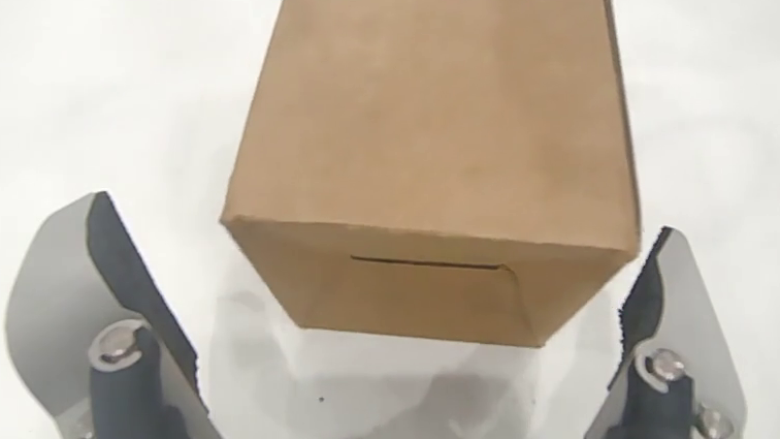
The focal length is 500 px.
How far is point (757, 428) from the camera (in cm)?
14.6
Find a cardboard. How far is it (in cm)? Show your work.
Position in the image: (432, 170)
Edge pixels: (246, 124), (628, 142)
Size in pixels = sqrt((628 - 246)^2 + (142 - 124)^2) = 382 px
Actual size: about 8.0 cm
Depth = focal length * actual size / size in pixels = 500 * 8.0 / 382 = 10.5 cm
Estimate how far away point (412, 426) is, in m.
0.149
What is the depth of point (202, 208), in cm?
18.6
